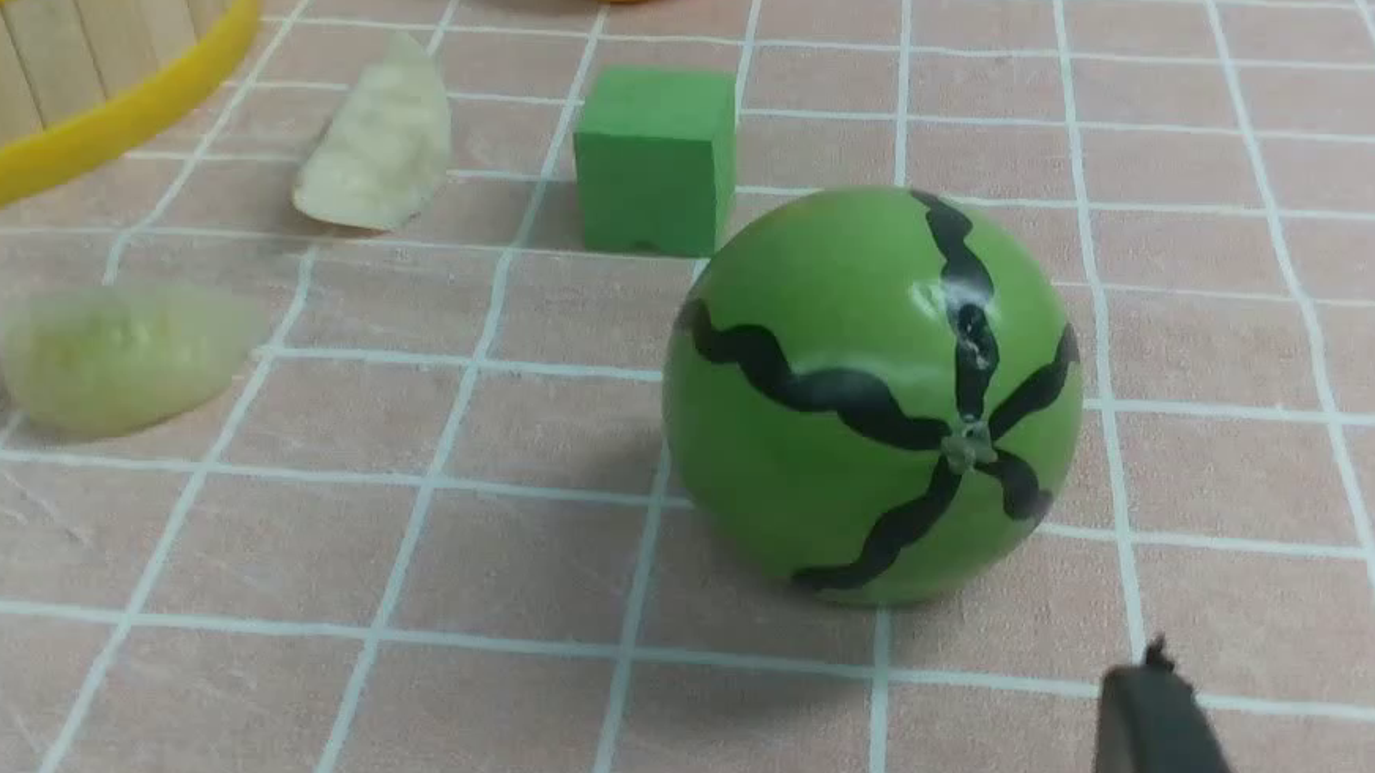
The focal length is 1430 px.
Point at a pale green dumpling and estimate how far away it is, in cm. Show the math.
Location: (119, 354)
Endpoints: (127, 286), (144, 426)
Size in the image = √((144 - 127)² + (426 - 286)²) = 141 px
Real size ≈ 3.1 cm
Depth = focal length · real size / size in the image = 1430 · 3.1 / 141 = 31.4 cm
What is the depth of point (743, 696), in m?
0.26
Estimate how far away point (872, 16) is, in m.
0.46
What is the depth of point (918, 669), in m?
0.27
